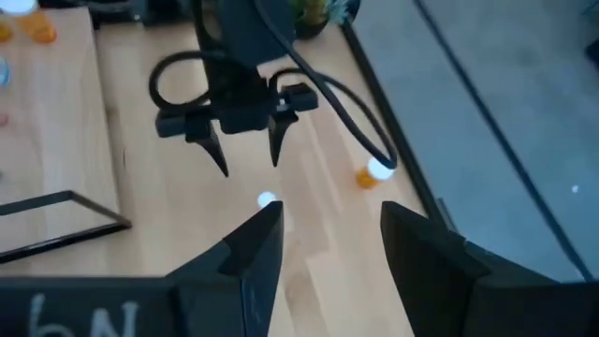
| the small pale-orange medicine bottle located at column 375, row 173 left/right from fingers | Right: 11 centimetres |
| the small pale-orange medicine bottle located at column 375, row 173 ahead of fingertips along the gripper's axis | 37 centimetres |
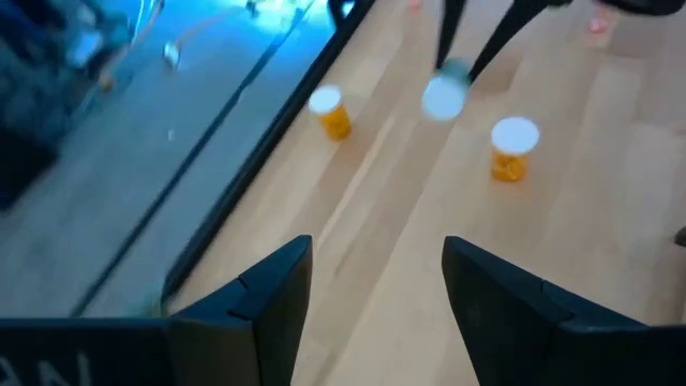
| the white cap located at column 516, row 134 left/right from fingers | Right: 16 centimetres |
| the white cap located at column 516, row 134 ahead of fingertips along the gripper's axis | 26 centimetres |
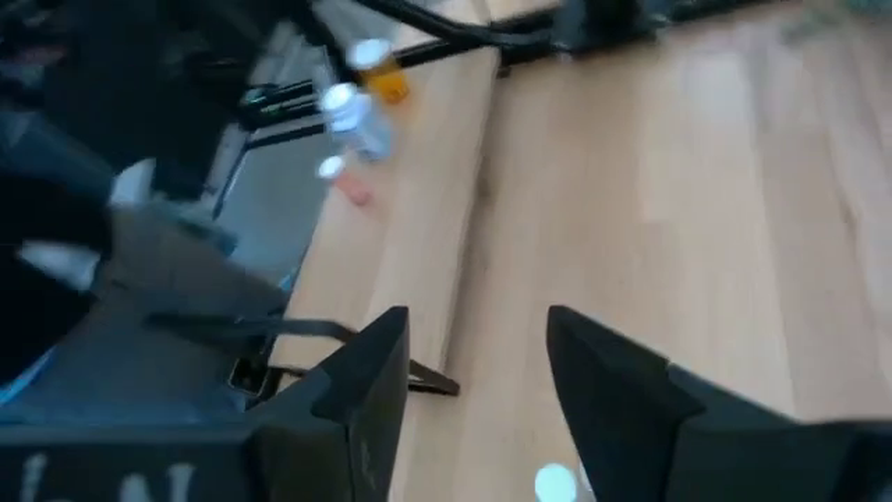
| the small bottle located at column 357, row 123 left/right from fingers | Left: 11 centimetres |
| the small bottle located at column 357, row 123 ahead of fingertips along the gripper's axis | 42 centimetres |
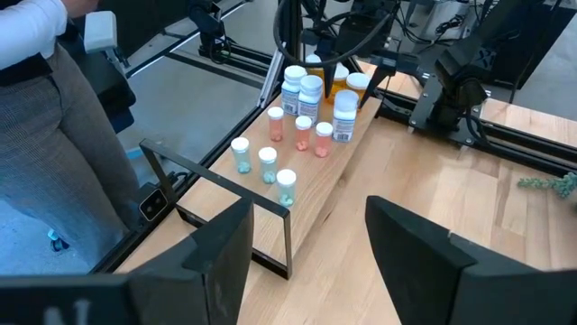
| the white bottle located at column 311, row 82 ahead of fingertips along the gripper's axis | 43 centimetres |
